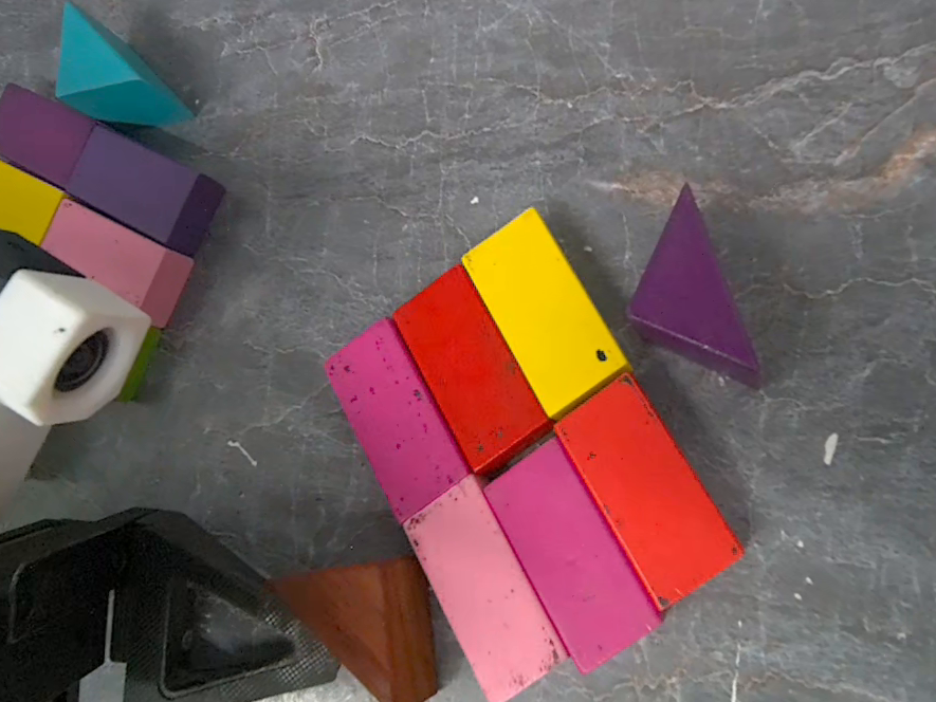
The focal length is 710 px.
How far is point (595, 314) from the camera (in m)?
0.226
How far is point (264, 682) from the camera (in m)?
0.233
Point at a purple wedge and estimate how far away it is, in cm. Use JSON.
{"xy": [696, 296], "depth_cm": 20.3}
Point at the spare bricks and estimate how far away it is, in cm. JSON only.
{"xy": [90, 198], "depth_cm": 28.7}
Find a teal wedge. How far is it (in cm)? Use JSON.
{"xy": [107, 69], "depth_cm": 27.6}
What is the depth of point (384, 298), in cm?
26.2
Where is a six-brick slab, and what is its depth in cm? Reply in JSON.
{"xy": [529, 451], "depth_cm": 23.5}
